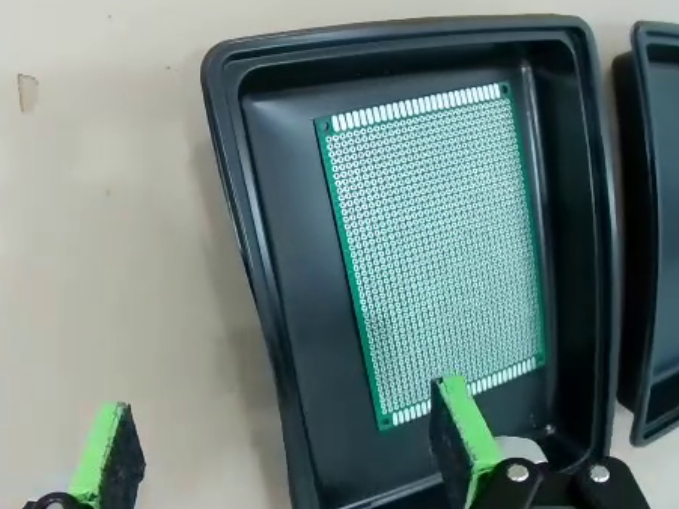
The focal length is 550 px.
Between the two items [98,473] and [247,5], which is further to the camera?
[247,5]

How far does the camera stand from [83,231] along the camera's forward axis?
0.16m

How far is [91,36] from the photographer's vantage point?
0.15 metres

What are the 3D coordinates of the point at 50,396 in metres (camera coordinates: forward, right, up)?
(0.162, -0.097, -0.049)

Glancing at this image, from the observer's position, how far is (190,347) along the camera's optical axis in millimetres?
175

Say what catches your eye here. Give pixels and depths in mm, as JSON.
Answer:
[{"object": "BCB", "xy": [432, 247], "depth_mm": 197}, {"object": "ESD tray", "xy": [250, 261], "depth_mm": 147}]

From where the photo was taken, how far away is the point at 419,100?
0.19 metres

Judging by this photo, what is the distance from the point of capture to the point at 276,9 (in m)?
0.17

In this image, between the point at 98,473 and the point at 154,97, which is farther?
the point at 154,97

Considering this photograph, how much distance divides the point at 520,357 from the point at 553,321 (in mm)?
21

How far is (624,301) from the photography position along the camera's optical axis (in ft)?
0.75

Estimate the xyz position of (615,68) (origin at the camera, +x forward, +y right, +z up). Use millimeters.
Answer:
(210, 123, 80)

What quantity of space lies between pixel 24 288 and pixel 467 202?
0.16 m

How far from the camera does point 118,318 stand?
16.6cm

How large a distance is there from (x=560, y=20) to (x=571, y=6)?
51 mm

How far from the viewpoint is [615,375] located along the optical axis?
202 mm

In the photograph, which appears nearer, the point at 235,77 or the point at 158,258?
the point at 235,77

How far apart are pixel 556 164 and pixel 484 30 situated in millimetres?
66
